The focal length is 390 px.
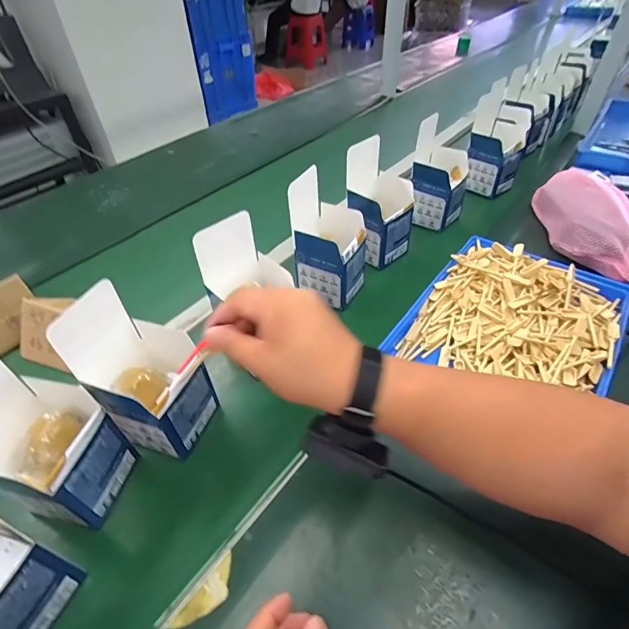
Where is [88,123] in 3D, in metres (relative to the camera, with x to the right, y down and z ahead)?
(-1.095, -0.928, 1.884)

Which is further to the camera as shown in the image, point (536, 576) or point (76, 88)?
point (76, 88)

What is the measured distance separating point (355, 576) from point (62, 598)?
0.837 ft

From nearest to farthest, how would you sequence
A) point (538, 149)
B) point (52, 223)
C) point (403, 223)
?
point (403, 223)
point (52, 223)
point (538, 149)

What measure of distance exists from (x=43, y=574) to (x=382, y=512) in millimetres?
292

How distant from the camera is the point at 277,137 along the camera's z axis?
1.169m

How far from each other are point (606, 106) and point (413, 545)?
1.258m

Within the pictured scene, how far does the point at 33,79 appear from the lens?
69.31 inches

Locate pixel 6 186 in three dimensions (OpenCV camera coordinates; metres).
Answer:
(-1.419, -0.591, 1.790)

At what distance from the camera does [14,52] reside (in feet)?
5.520

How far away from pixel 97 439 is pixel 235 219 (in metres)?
0.272

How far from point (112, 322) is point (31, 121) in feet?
5.995

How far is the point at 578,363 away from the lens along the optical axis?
45.0 centimetres

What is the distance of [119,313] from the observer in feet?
1.342

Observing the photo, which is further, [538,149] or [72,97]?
[72,97]

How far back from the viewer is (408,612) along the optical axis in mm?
329

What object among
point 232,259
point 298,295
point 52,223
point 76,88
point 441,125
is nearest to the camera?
point 298,295

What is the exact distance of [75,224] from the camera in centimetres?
81.0

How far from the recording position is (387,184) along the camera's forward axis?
2.067 ft

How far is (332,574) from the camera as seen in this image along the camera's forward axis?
0.352 meters

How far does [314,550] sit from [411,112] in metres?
1.349

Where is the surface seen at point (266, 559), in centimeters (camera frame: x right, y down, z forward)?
(-4.5, 22.8, 36.2)
